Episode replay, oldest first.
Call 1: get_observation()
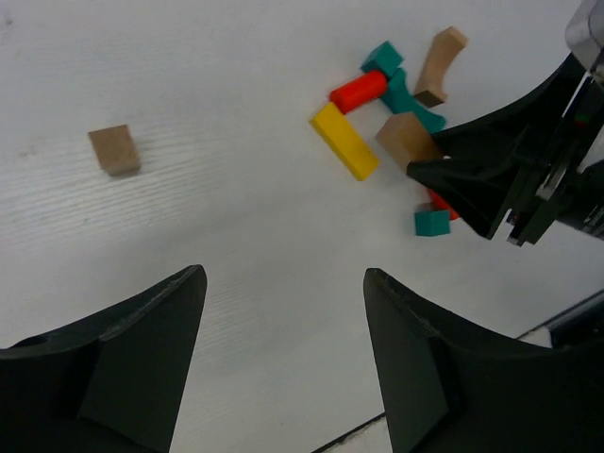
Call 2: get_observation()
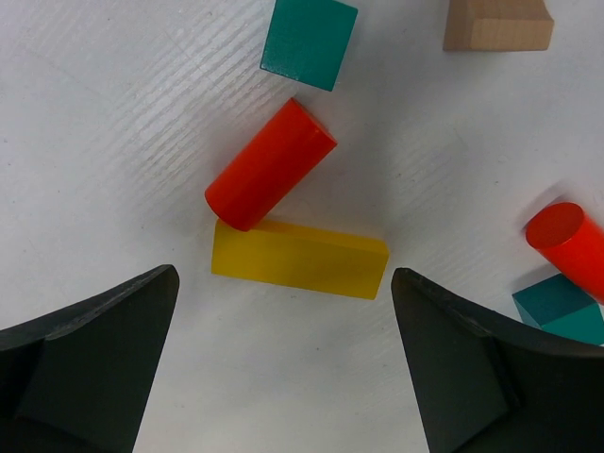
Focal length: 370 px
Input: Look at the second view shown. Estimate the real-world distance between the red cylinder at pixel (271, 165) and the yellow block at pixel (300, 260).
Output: 5 cm
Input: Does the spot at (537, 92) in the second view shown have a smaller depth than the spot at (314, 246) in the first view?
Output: Yes
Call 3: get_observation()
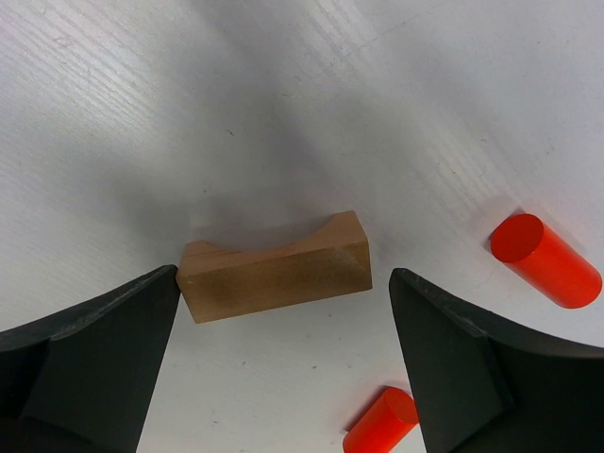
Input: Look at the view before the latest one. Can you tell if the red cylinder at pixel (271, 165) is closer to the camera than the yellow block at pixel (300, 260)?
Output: Yes
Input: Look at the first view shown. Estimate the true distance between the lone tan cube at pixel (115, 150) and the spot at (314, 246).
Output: 19 cm
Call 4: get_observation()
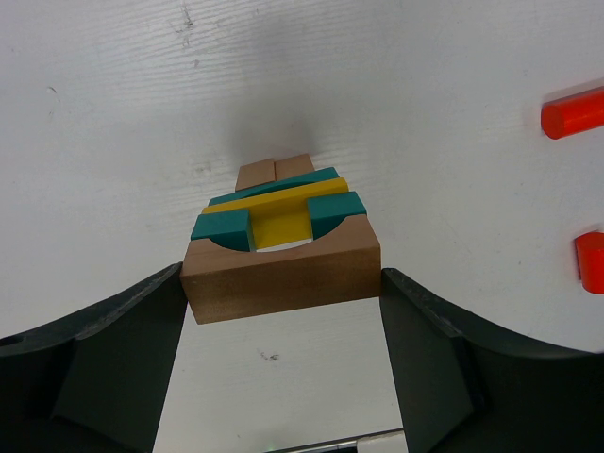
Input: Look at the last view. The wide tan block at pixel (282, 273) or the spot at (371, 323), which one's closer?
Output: The wide tan block at pixel (282, 273)
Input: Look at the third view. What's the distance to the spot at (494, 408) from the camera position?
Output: 7 cm
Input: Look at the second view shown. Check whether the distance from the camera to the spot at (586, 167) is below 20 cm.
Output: Yes
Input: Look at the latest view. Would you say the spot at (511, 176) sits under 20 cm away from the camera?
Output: No
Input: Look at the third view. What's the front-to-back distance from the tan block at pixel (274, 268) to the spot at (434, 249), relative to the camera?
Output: 3 cm
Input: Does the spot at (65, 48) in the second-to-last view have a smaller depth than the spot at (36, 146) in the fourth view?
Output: Yes
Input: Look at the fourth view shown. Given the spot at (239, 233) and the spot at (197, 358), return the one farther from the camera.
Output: The spot at (197, 358)
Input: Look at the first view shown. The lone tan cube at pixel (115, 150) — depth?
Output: 24 cm
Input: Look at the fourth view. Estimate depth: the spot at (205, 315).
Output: 14 cm
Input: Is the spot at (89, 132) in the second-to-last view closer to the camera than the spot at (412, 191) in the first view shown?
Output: Yes
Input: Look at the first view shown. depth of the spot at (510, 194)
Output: 21 cm
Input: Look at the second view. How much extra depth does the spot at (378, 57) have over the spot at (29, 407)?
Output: 7 cm
